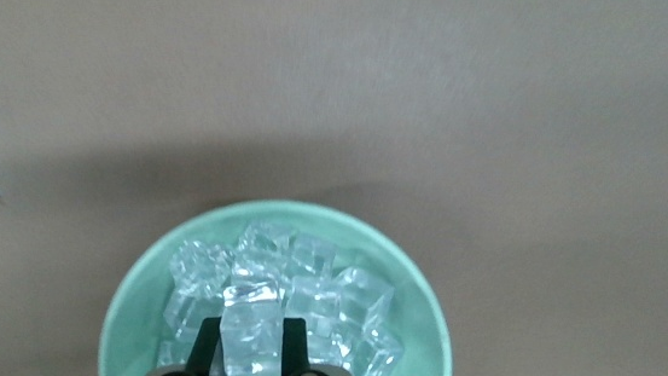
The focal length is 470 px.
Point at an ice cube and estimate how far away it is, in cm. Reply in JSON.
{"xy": [366, 294], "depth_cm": 20.2}
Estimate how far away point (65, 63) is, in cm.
21.7
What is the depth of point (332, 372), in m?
0.130
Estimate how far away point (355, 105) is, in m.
0.218
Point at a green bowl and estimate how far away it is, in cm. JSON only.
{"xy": [132, 330], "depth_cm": 19.1}
